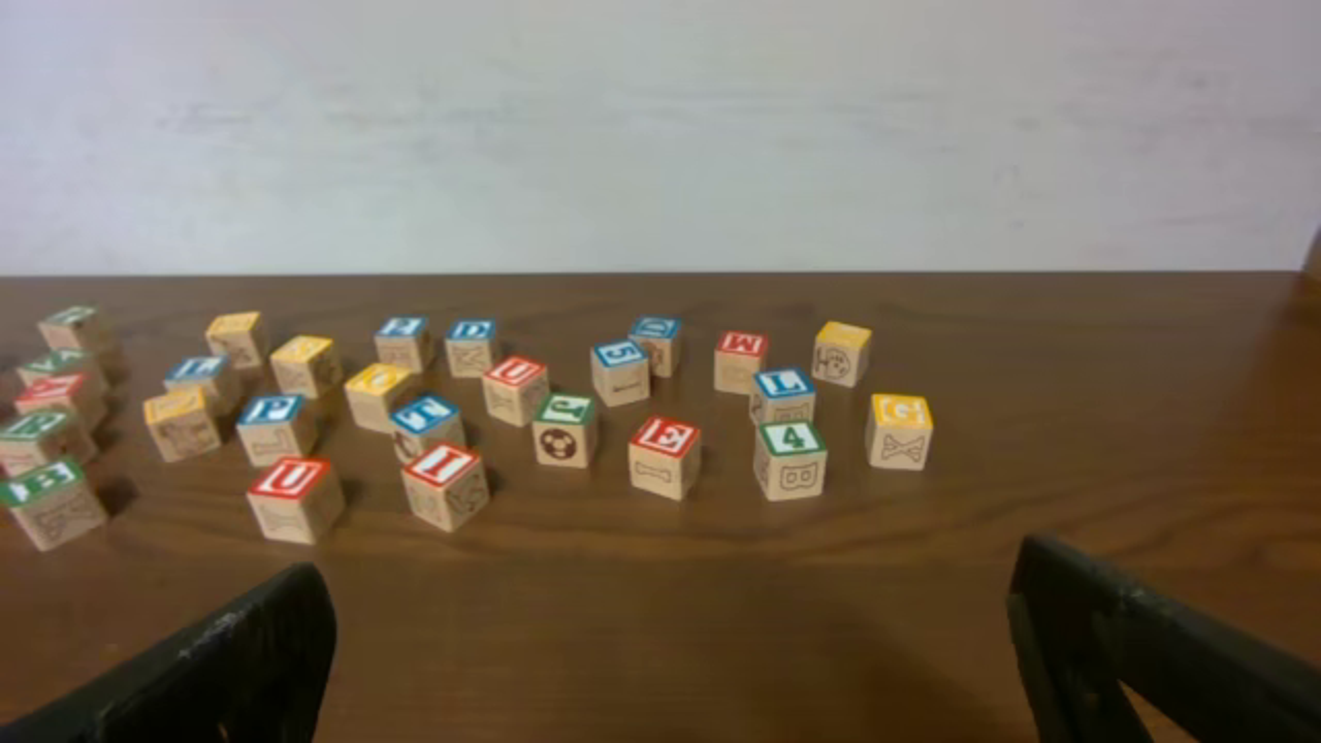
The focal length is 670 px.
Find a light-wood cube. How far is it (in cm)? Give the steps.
Pixel: (296, 496)
Edges: (264, 534), (331, 467)
Size in the image = √((331 - 264)² + (534 - 467)²) = 95 px
Actual size ≈ 4.6 cm
Distance from the camera = focal length · actual size / size in the image = 670 · 4.6 / 95 = 32.4 cm
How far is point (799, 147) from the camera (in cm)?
56.5
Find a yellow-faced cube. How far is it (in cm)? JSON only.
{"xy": [304, 362], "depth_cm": 43.6}
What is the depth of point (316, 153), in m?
0.582
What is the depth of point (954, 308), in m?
0.551
